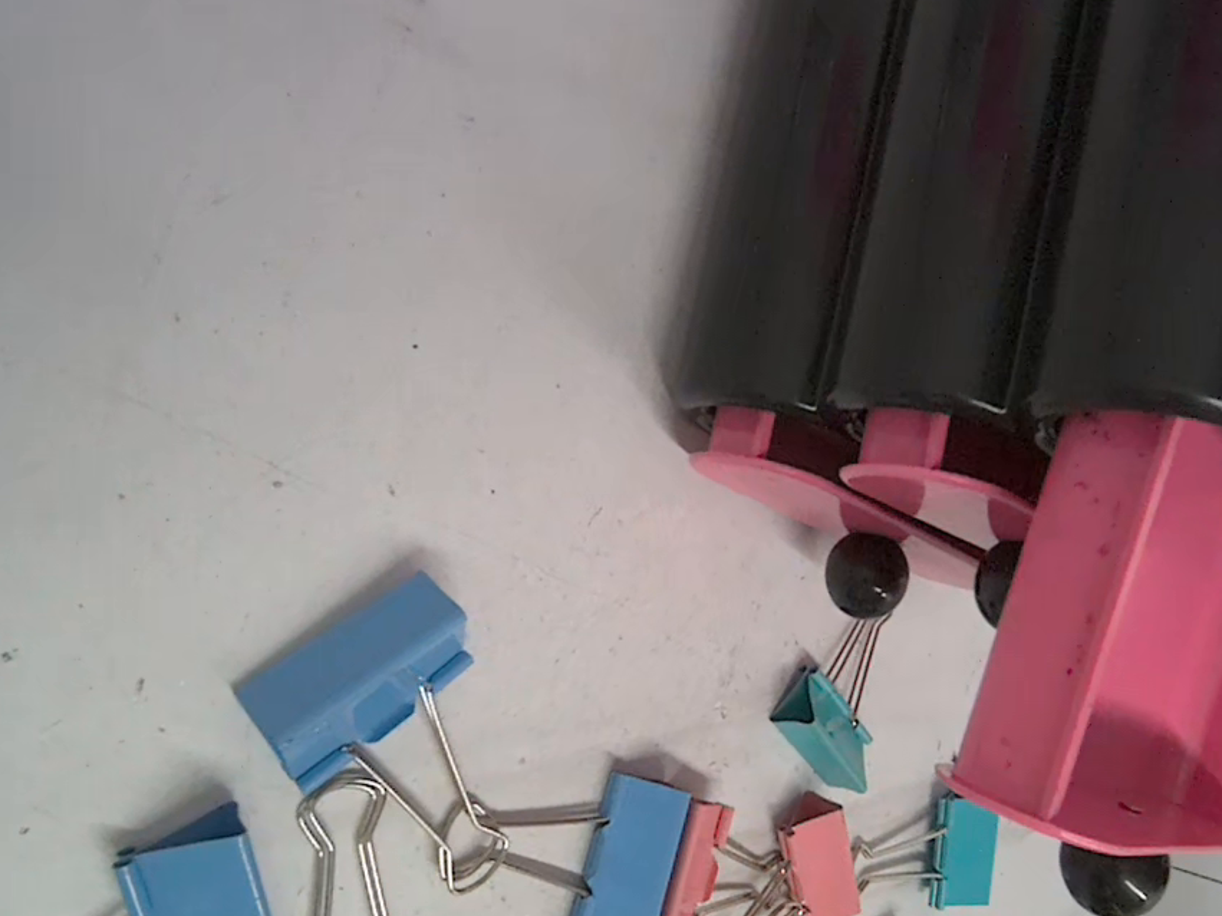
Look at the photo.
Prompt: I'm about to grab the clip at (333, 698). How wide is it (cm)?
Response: approximately 3.0 cm

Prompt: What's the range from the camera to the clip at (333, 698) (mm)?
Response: approximately 226 mm

